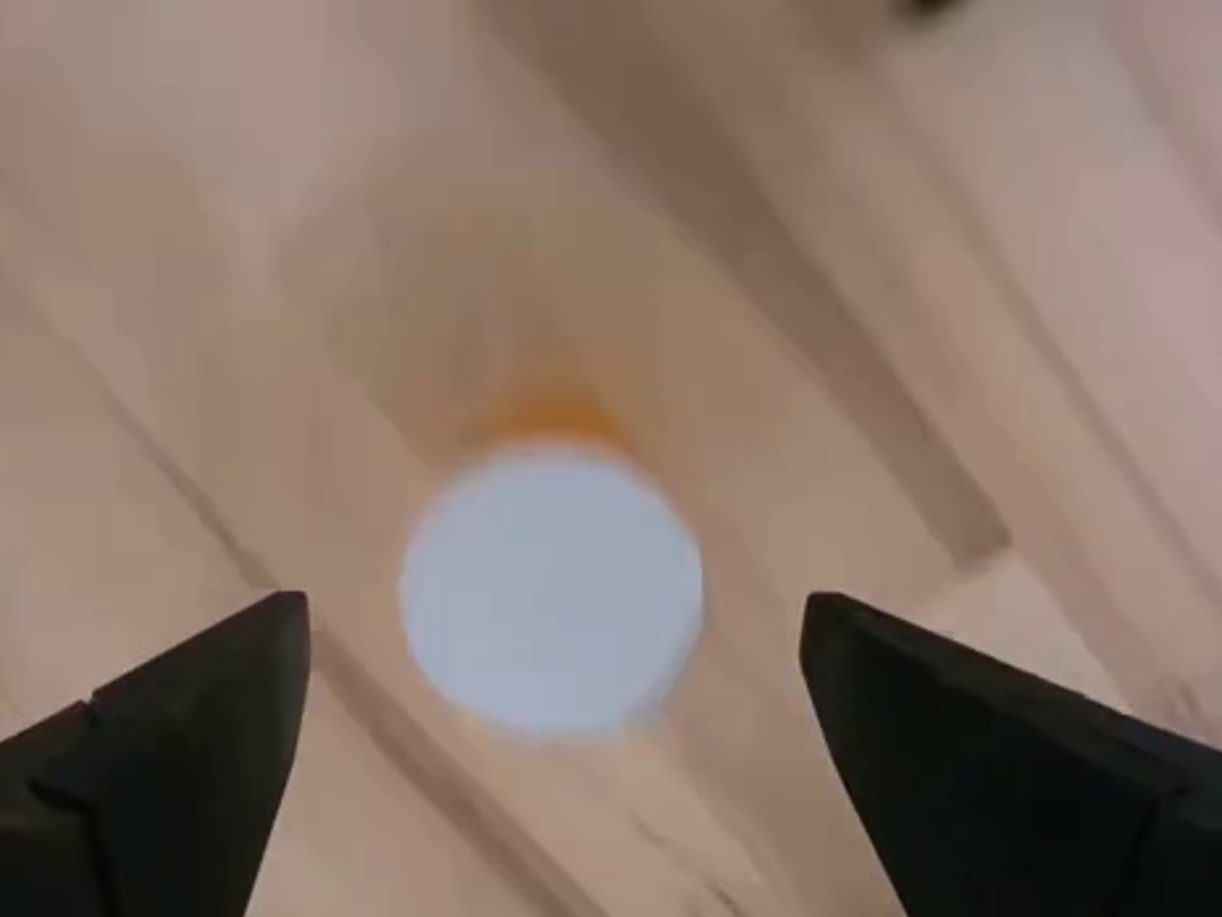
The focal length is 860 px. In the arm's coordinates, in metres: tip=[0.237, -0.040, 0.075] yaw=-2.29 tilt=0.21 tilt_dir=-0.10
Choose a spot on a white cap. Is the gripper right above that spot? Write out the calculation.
White cap: pixel (553, 566)
Where the gripper would land: (573, 581)
Error right in the image ~ -0.003 m
Error up in the image ~ 0.002 m
Image right, in the arm's axes = (cos(yaw), sin(yaw)) = (cos(-2.29), sin(-2.29)) = (-0.659, -0.752)
Image up, in the arm's axes = (-sin(yaw), cos(yaw)) = (0.752, -0.659)
Move = error right * image right + error up * image up = -0.003 * (-0.659, -0.752) + 0.002 * (0.752, -0.659) = (0.003, 0.001) m
Target = tip + move = (0.237, -0.040) + (0.003, 0.001) = (0.240, -0.039) m
Distance to move = sqrt(0.003**2 + 0.001**2) = 0.003 m
Lined up (within 0.02 m)? 0.003 < 0.02, so yes
